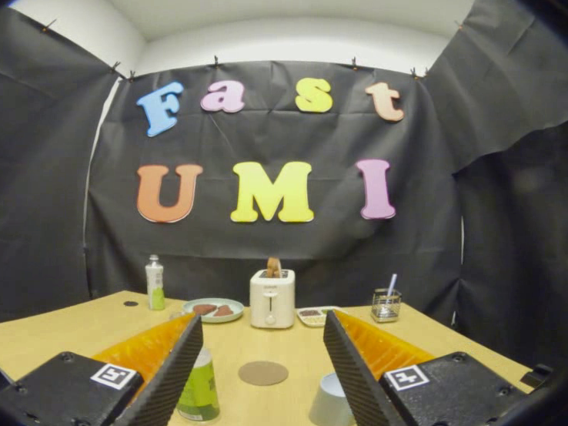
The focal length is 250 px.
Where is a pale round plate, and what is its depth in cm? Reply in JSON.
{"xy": [218, 302], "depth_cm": 82.6}
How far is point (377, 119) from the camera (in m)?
0.976
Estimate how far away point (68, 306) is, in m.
0.747
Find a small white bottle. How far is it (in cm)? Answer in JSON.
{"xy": [154, 269], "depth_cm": 72.3}
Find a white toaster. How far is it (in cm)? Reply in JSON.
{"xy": [273, 290], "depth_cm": 63.3}
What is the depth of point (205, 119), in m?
1.046
